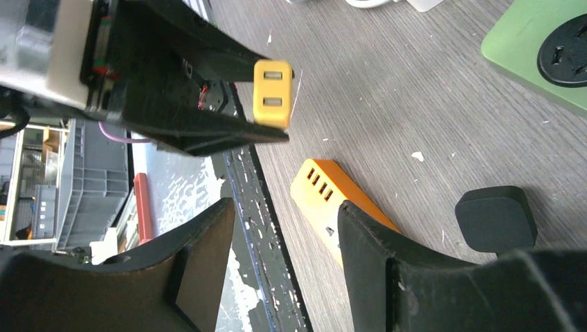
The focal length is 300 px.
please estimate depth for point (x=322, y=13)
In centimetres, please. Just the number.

33.8

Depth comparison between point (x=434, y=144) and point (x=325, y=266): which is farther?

point (x=325, y=266)

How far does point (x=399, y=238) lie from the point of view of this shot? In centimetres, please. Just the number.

9.3

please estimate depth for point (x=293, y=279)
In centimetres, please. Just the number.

35.0

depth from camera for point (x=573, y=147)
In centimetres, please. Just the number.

17.0

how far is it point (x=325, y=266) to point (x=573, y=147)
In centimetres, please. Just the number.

21.9

